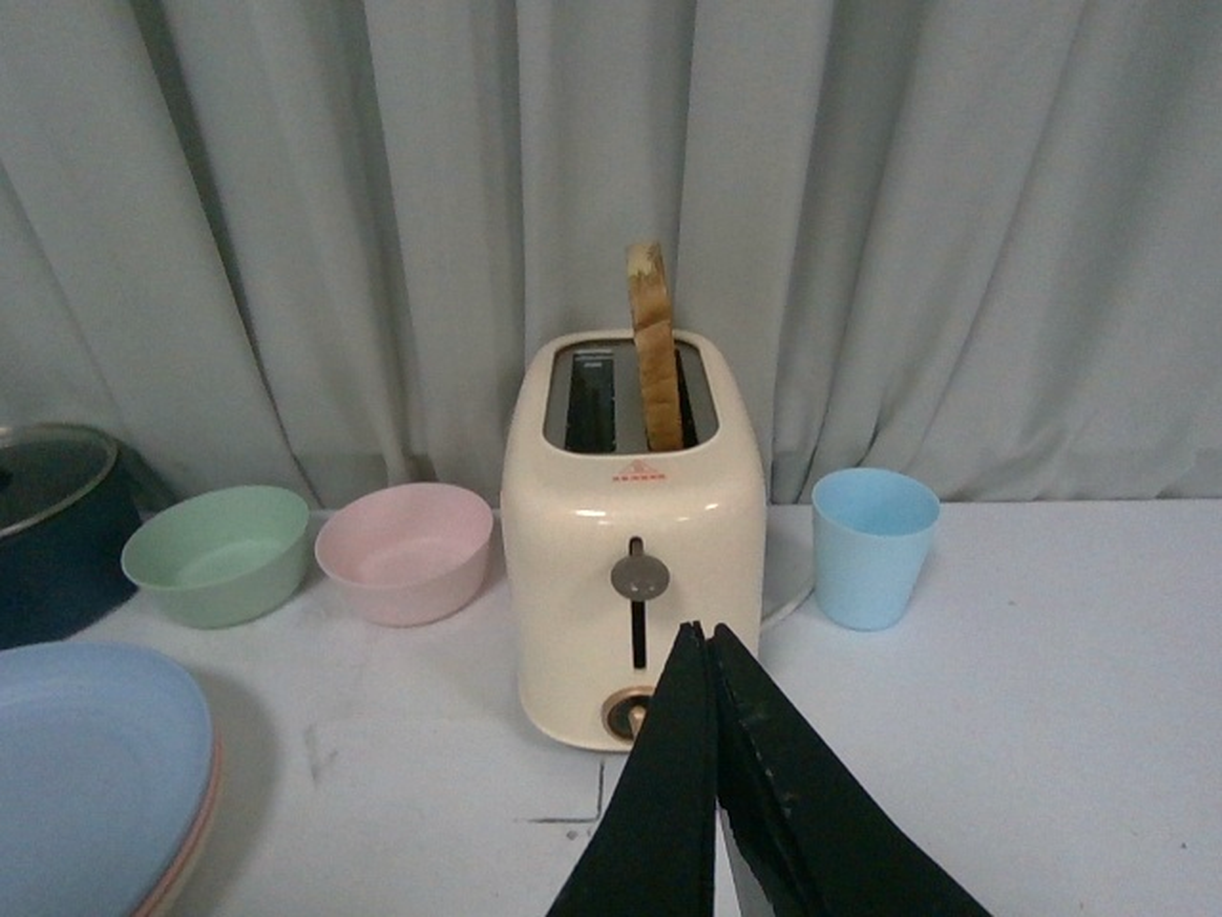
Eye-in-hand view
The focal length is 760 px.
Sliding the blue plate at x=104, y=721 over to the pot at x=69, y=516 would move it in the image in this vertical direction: up.
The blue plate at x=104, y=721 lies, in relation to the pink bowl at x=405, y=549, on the left side of it in the image.
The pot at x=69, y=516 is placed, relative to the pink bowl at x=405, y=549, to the left in this shot.
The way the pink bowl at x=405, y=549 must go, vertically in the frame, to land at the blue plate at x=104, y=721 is down.
